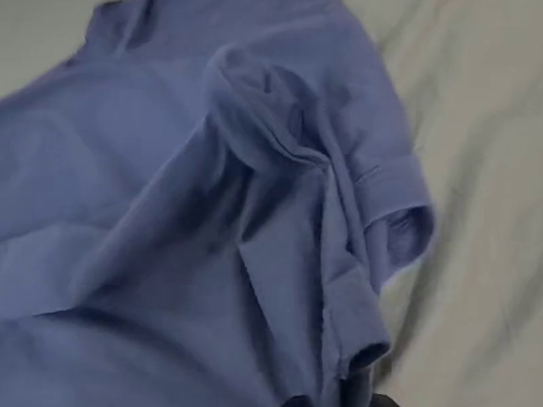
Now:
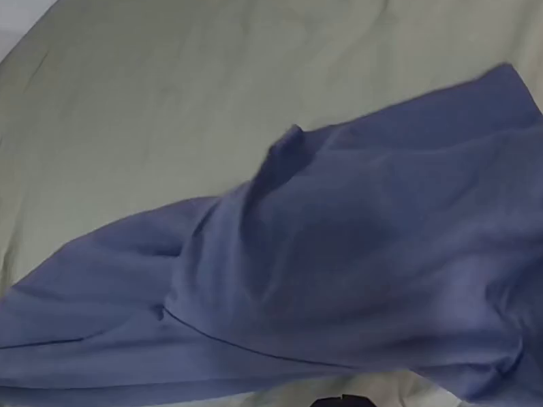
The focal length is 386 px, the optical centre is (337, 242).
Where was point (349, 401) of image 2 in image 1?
on the gripper
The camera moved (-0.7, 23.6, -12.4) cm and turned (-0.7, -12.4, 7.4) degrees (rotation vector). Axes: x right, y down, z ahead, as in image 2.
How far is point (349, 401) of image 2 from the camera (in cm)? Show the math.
In image 1: it moves with the camera, so can't triangulate
Depth by eye ≈ 10.4 cm
